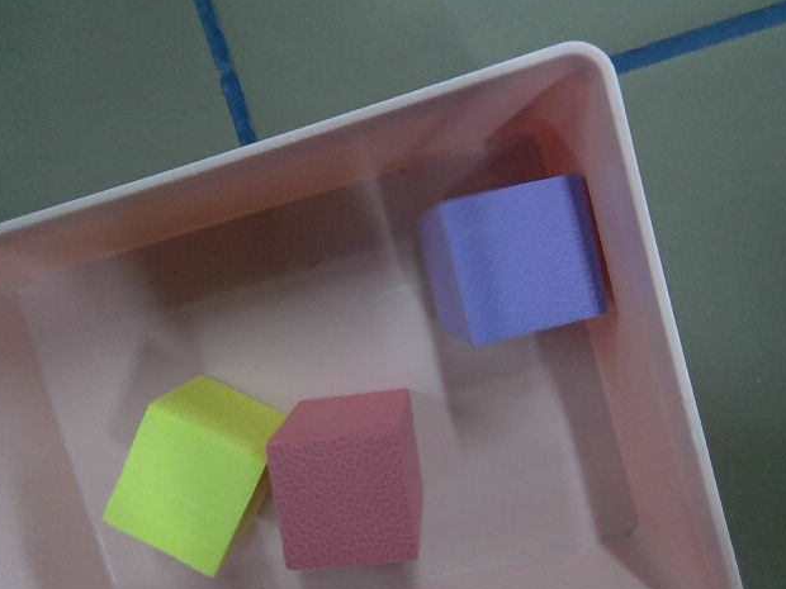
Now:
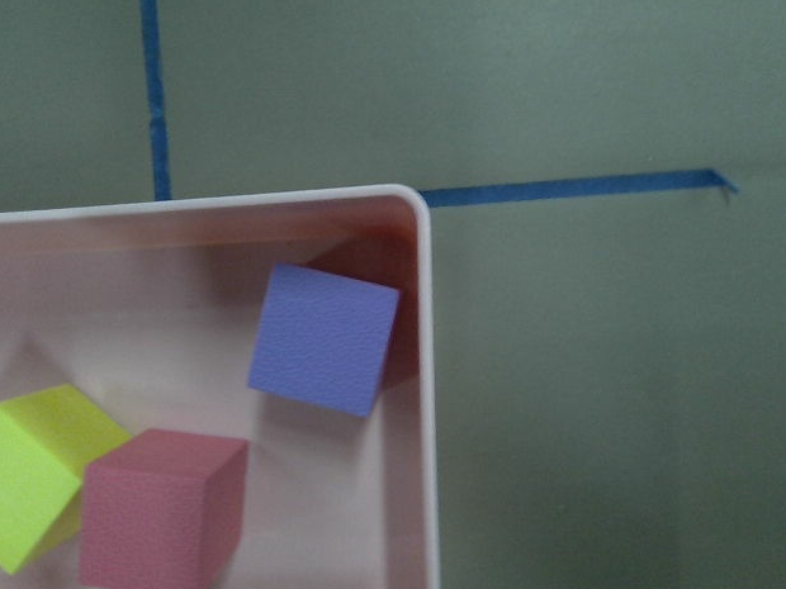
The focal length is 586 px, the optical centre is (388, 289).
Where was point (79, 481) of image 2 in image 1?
[262, 463]
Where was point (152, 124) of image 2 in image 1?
[223, 81]
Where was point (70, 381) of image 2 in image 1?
[203, 373]
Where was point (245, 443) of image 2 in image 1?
[407, 392]
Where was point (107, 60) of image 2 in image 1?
[158, 22]
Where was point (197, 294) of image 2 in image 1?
[316, 249]
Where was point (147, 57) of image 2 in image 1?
[201, 9]
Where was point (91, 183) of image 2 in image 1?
[174, 159]
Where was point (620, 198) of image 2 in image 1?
[753, 34]
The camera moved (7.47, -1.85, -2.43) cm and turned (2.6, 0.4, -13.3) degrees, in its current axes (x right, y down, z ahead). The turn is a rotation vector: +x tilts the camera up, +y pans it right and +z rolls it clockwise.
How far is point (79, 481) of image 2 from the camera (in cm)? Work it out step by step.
Same point in image 1: (262, 463)
Lens distortion: small
With the camera's turn undone = (262, 463) rotated by (-2.6, -0.4, 13.3) degrees = (216, 458)
Disparity in x = 216 - 79 = 137 px
Pixels from centre = 216 - 388 = -172 px
Depth = (focal length × move right - pixels from centre × move ahead) / disparity = (586 × 7.47 - (-172) × (-2.43)) / 137 = (4377.42 - 417.96) / 137 = 3959.46 / 137 = 28.9 cm
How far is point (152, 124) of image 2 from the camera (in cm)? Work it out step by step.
Same point in image 1: (223, 81)
Lens distortion: small
With the camera's turn undone = (223, 81) rotated by (-2.6, -0.4, 13.3) degrees = (270, 78)
Disparity in x = 270 - 152 = 118 px
Pixels from centre = 270 - 388 = -118 px
Depth = (focal length × move right - pixels from centre × move ahead) / disparity = (586 × 7.47 - (-118) × (-2.43)) / 118 = (4377.42 - 286.74) / 118 = 4090.68 / 118 = 34.7 cm
